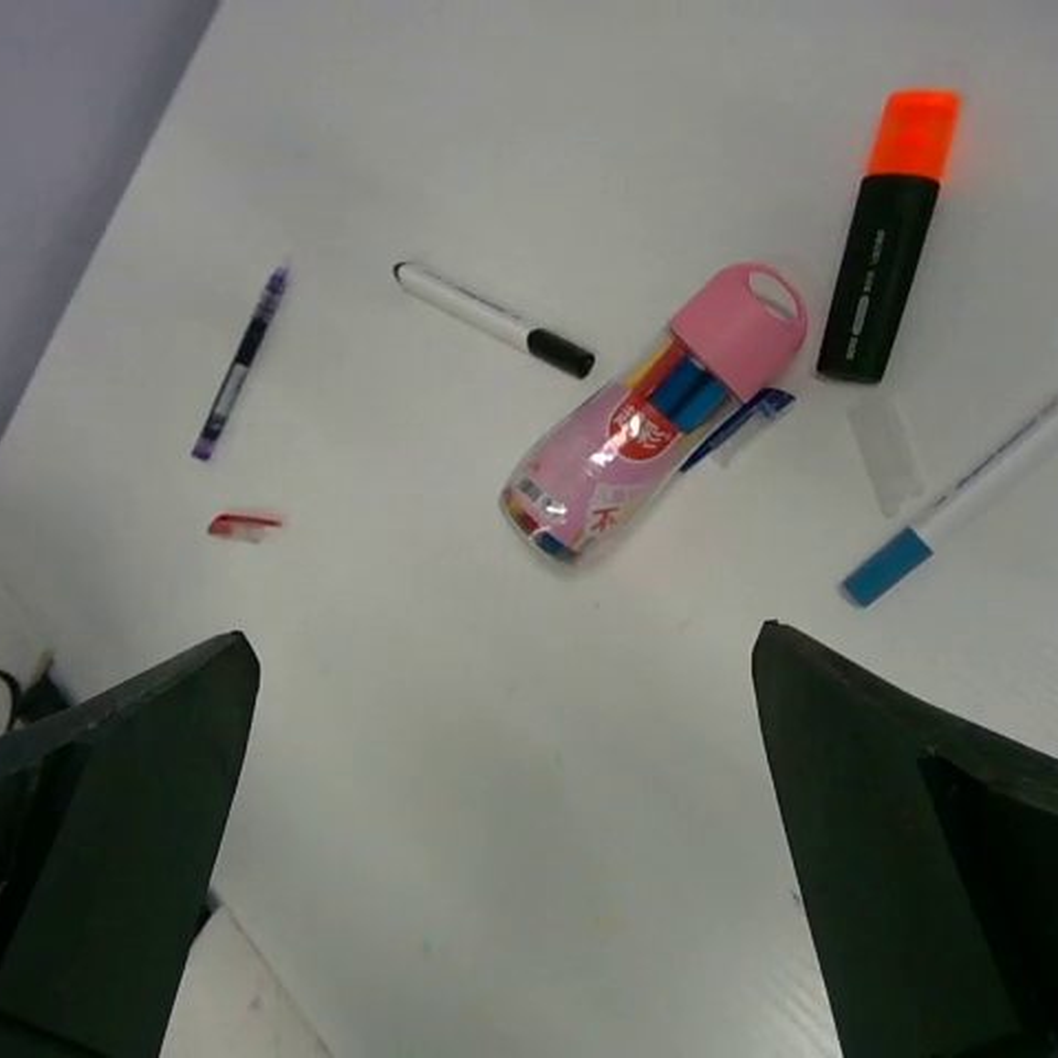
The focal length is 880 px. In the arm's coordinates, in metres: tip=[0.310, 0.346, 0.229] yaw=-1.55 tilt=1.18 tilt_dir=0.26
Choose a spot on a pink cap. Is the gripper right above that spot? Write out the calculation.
Pink cap: pixel (746, 336)
Spot straight below the gripper: (793, 699)
Offset right in the image: about 0.005 m, ignoring height (the point only appears left of the landing spot because of the viewpoint)
Offset up in the image: about 0.122 m
Image right, in the arm's axes = (cos(yaw), sin(yaw)) = (cos(-1.55), sin(-1.55)) = (0.021, -1.000)
Image up, in the arm's axes = (-sin(yaw), cos(yaw)) = (1.000, 0.021)
Move = offset right * image right + offset up * image up = 0.005 * (0.021, -1.000) + 0.122 * (1.000, 0.021) = (0.122, -0.002) m
New position = tip + move = (0.310, 0.346) + (0.122, -0.002) = (0.432, 0.344) m
Distance to move = sqrt(0.122^2 + (-0.002)^2) = 0.122 m
Lined up (within 0.02 m)? 0.122 >= 0.02, so no
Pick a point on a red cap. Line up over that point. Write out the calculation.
Red cap: pixel (918, 122)
Spot straight below the gripper: (793, 699)
Offset right in the image: about 0.067 m
Offset up in the image: about 0.195 m
Image right, in the arm's axes = (cos(yaw), sin(yaw)) = (cos(-1.55), sin(-1.55)) = (0.021, -1.000)
Image up, in the arm's axes = (-sin(yaw), cos(yaw)) = (1.000, 0.021)
Move = offset right * image right + offset up * image up = 0.067 * (0.021, -1.000) + 0.195 * (1.000, 0.021) = (0.196, -0.063) m
New position = tip + move = (0.310, 0.346) + (0.196, -0.063) = (0.506, 0.283) m
Distance to move = sqrt(0.196^2 + (-0.063)^2) = 0.206 m
Already lined up (within 0.02 m)? 0.206 >= 0.02, so no
